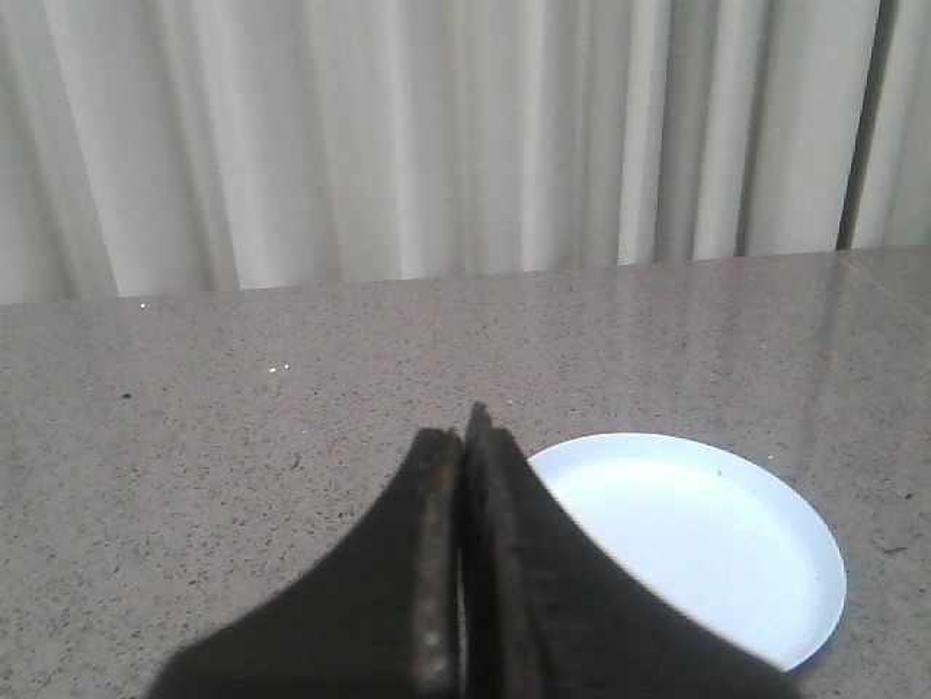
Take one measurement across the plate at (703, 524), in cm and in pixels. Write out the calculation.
True size ≈ 17.6 cm
Edges: (572, 440), (838, 618)
Size in pixels = √((838 − 572)² + (618 − 440)²) = 320 px
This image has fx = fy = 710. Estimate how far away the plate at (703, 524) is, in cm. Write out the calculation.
Distance from the camera = focal length × true size / size in pixels = 710 × 17.6 / 320 = 39.1 cm
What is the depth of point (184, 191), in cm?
75.0
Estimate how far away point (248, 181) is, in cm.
71.8
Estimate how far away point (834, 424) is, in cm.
49.6
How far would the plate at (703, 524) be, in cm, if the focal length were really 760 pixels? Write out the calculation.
Distance from the camera = focal length × true size / size in pixels = 760 × 17.6 / 320 = 41.8 cm
